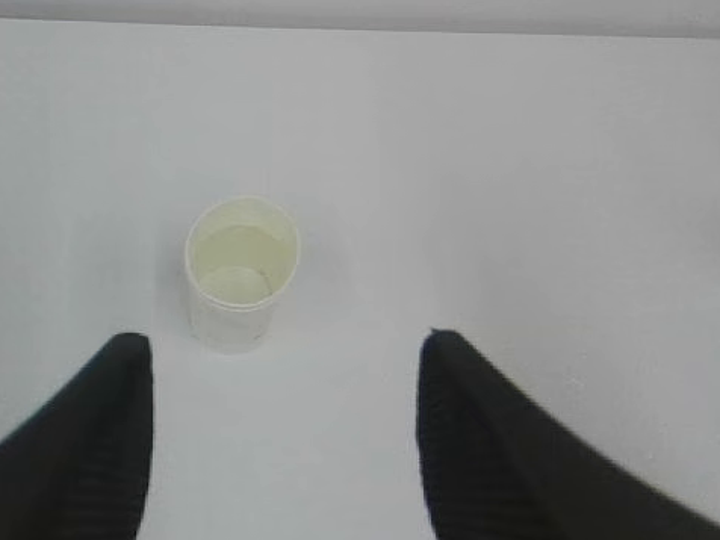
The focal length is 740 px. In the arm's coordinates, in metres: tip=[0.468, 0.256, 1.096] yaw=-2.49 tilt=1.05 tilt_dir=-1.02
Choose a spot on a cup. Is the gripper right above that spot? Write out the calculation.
Cup: at (239, 276)
Spot straight below the gripper: below the picture
Offset right in the picture ≈ 0.027 m
Offset up in the picture ≈ 0.216 m
Picture right, in the arm's axes = (cos(yaw), sin(yaw)) = (cos(-2.49), sin(-2.49)) = (-0.795, -0.606)
Picture up, in the arm's axes = (-sin(yaw), cos(yaw)) = (0.606, -0.795)
Move = offset right · picture right + offset up · picture up = 0.027 · (-0.795, -0.606) + 0.216 · (0.606, -0.795) = (0.109, -0.188) m
Target = tip + move = (0.468, 0.256) + (0.109, -0.188) = (0.577, 0.068) m
Length of the move = √(0.109² + (-0.188)²) = 0.217 m
Lined up (within 0.02 m)? 0.217 ≥ 0.02, so no
